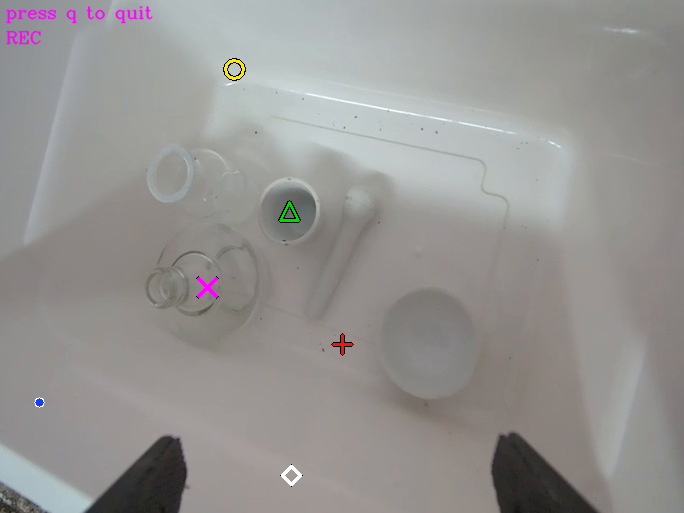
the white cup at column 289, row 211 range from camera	0.262 meters
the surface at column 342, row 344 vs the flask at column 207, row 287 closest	The flask at column 207, row 287
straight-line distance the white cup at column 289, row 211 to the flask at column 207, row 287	0.072 meters
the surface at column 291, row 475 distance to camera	0.168 meters
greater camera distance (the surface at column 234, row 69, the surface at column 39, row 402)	The surface at column 234, row 69
